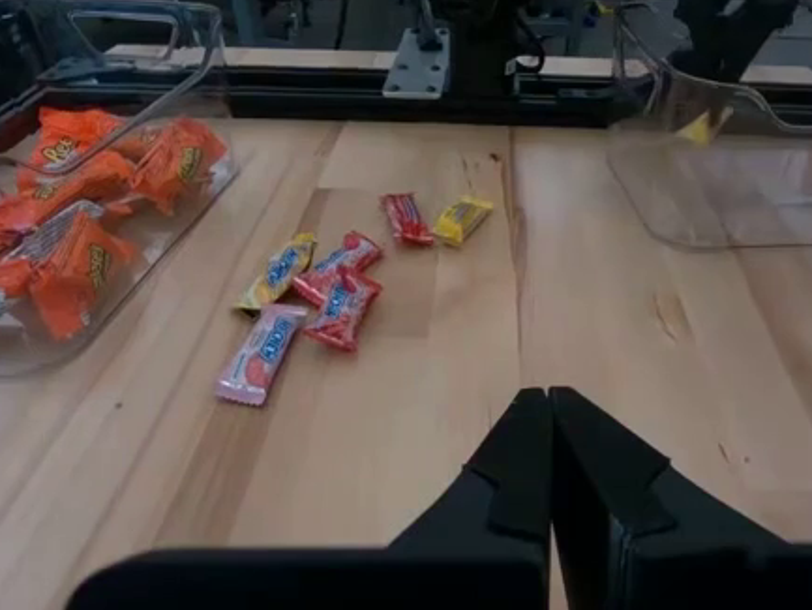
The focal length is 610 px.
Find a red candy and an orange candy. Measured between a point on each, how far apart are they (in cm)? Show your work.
Red candy: pixel (355, 289), depth: about 32.3 cm
Orange candy: pixel (92, 252), depth: about 30.9 cm
Gap across the image: about 13.4 cm
Depth gap = 32.3 - 30.9 = 1.4 cm
Straight-line distance = sqrt(gap across the image^2 + depth gap^2) = sqrt(13.4^2 + 1.4^2) = 13.5 cm
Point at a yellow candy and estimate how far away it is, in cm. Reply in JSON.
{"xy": [464, 214], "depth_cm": 38.8}
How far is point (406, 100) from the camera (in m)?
0.506
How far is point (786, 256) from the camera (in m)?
0.378
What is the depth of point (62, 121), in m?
0.436
